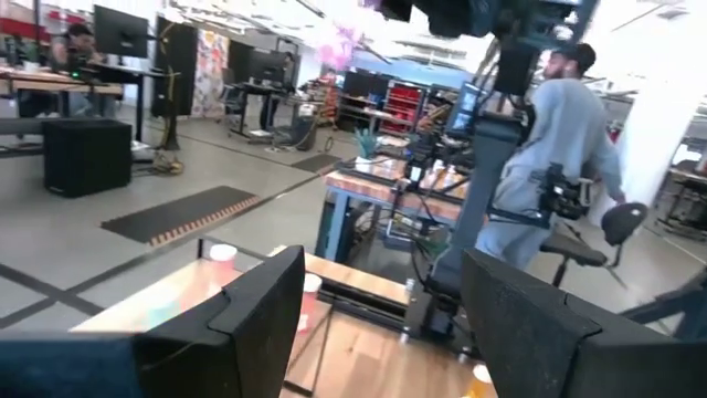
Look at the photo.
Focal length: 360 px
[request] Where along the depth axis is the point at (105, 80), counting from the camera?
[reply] Roughly 336.5 cm
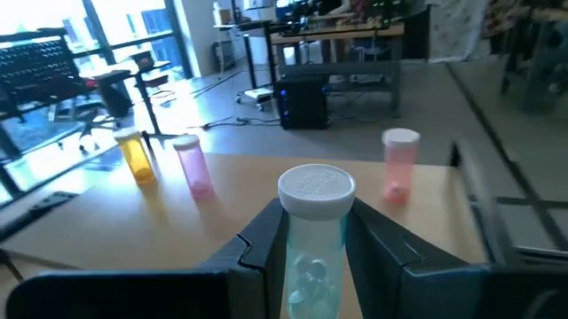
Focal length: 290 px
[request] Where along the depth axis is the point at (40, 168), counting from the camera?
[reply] Roughly 280.2 cm
